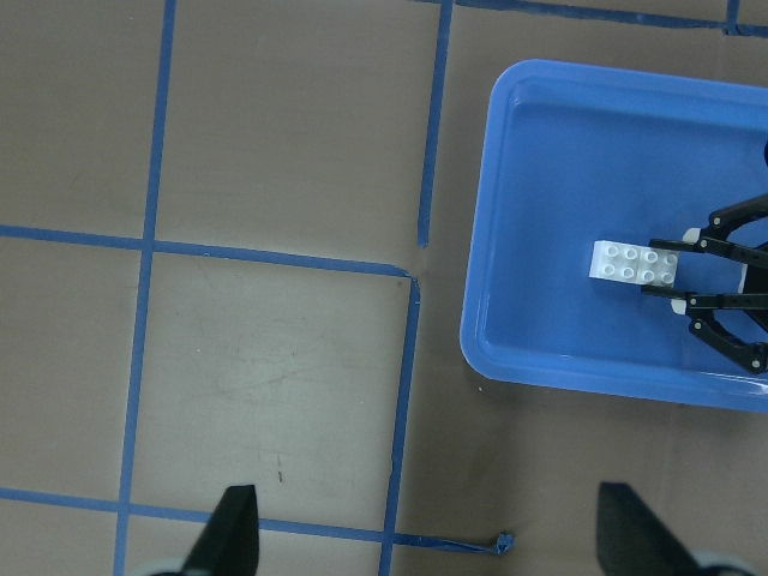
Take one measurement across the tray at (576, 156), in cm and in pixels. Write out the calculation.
True size ≈ 26.2 cm
Edges: (611, 393), (649, 75)
Size in the image = sqrt((649 - 611)^2 + (393 - 75)^2) = 320 px
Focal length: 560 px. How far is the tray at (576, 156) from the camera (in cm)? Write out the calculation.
Distance from the camera = focal length * true size / size in the image = 560 * 26.2 / 320 = 45.9 cm
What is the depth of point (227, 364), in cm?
49.7
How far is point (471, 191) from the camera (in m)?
0.488
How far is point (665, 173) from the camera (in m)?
0.484
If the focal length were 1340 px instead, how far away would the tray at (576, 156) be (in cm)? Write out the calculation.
Distance from the camera = focal length * true size / size in the image = 1340 * 26.2 / 320 = 109.7 cm
